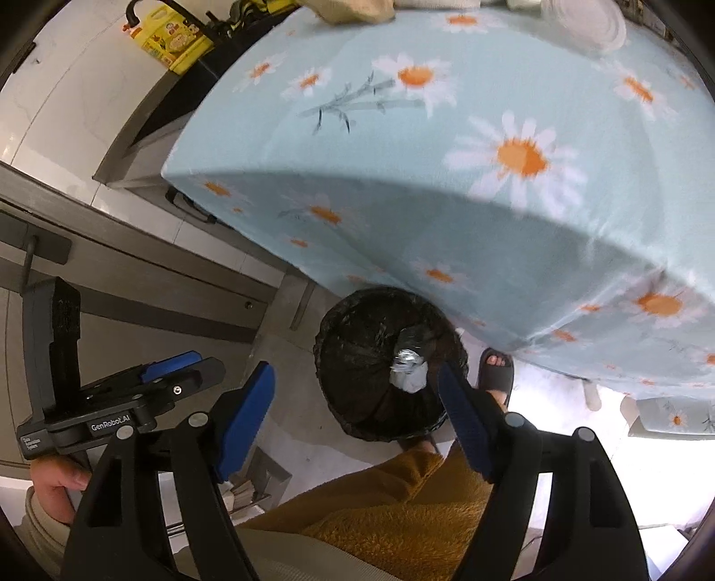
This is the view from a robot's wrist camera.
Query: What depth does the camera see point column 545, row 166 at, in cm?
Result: ~7 cm
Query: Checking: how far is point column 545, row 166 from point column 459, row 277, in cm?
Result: ~12 cm
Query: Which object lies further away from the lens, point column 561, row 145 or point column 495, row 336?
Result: point column 495, row 336
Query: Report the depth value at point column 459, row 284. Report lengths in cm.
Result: ~20 cm
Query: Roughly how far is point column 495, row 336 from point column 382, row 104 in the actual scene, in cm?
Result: ~34 cm
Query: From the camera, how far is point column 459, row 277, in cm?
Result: ~18 cm
